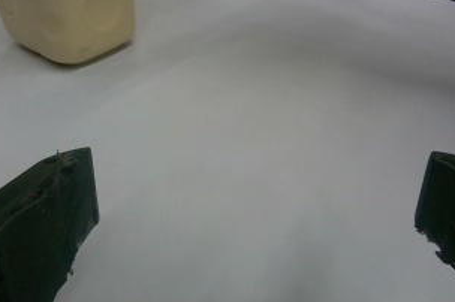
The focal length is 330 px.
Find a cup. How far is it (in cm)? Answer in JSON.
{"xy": [62, 11], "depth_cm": 21.7}
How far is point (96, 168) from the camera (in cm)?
18.6
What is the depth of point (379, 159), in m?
0.22
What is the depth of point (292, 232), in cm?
17.1
